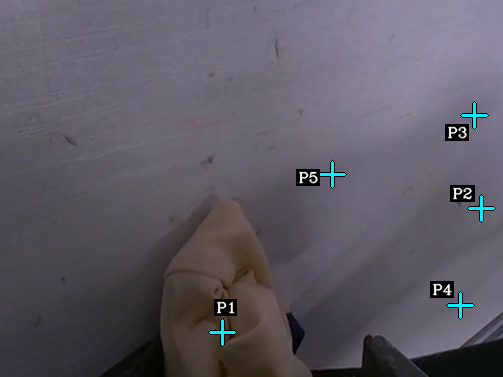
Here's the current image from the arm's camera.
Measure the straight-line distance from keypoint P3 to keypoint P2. 6.2 centimeters or so.
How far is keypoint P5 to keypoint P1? Roughly 6.0 centimeters.
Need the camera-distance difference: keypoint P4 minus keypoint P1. Around 16.5 centimeters deeper.
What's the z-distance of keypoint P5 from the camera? That's 16.3 centimeters.
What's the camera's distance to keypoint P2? 24.9 centimeters from the camera.
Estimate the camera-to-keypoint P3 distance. 20.4 centimeters or so.
